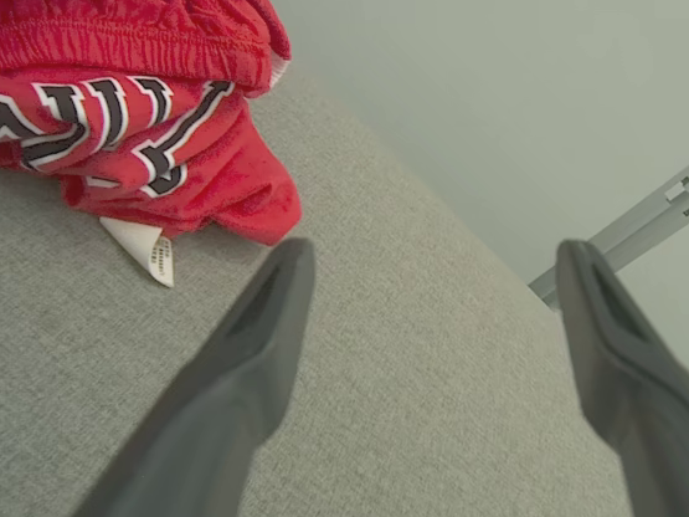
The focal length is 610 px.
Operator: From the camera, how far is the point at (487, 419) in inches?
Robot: 13.2 inches.
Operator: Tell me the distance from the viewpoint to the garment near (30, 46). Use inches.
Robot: 8.0 inches.
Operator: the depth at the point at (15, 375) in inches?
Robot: 8.0 inches.
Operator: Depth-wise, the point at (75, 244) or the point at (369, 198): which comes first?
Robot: The point at (75, 244).
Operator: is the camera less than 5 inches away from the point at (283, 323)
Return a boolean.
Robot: True
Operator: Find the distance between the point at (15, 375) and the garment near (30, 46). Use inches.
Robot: 4.1 inches.
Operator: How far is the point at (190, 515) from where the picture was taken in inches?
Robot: 2.7 inches.
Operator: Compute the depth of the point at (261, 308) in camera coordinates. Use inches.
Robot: 3.6 inches.
